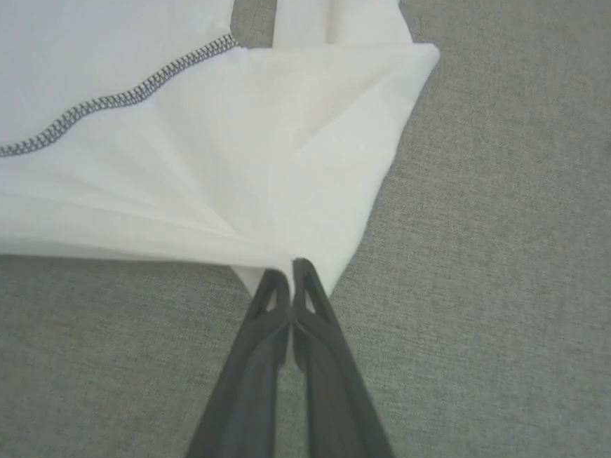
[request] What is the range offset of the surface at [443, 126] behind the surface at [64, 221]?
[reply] 4.5 centimetres behind.
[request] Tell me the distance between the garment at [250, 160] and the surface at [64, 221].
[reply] Straight line: 7.8 centimetres.
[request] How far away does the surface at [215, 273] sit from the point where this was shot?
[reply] The depth is 13.4 centimetres.
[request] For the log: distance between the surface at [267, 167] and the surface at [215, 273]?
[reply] They're about 5.0 centimetres apart.
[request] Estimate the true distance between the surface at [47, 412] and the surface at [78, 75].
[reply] About 14.2 centimetres, straight-line.
